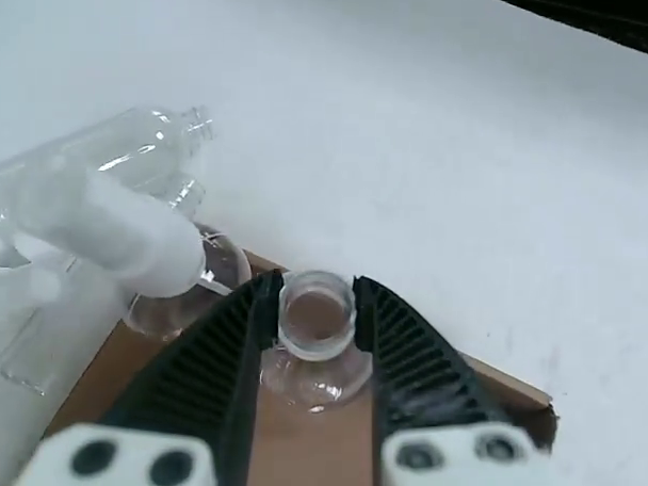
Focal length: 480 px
I want the one farther from the camera, the surface at (279, 78) or the surface at (73, 274). Reply in plain English.
Answer: the surface at (279, 78)
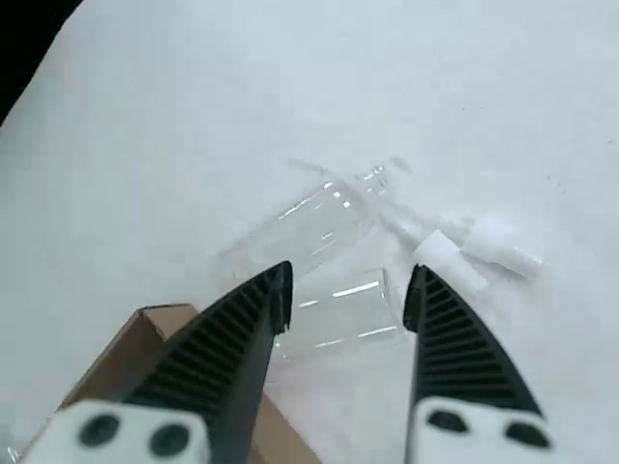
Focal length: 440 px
I want the one farther from the camera, the surface at (52, 38) or the surface at (184, 417). Reply in plain English.
Answer: the surface at (52, 38)
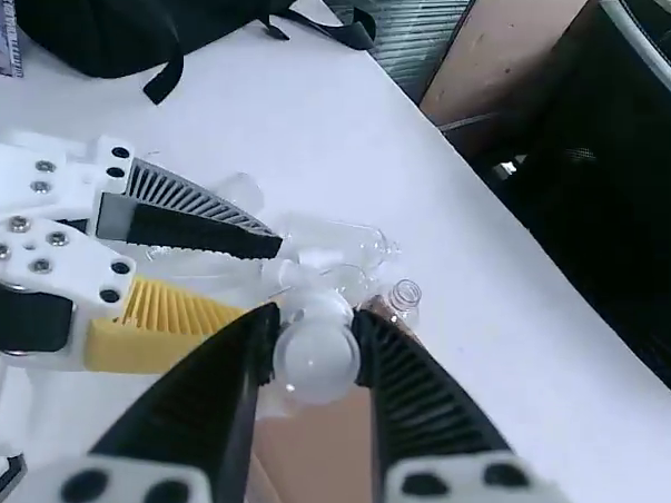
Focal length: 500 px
I want the one farther from the camera, the surface at (345, 268) or the surface at (622, 147). Reply in plain English.
Answer: the surface at (622, 147)
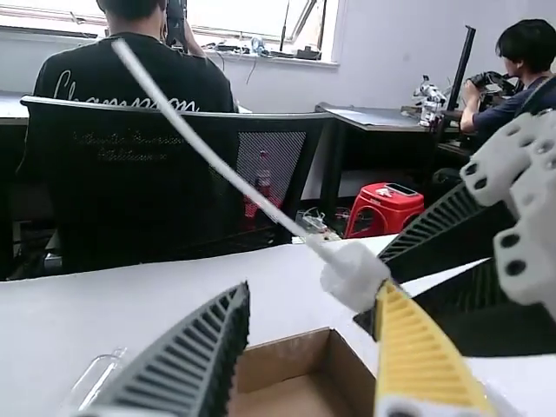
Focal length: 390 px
I want the one farther from the camera, the surface at (292, 263) or the surface at (403, 314). Reply in plain English.
Answer: the surface at (292, 263)
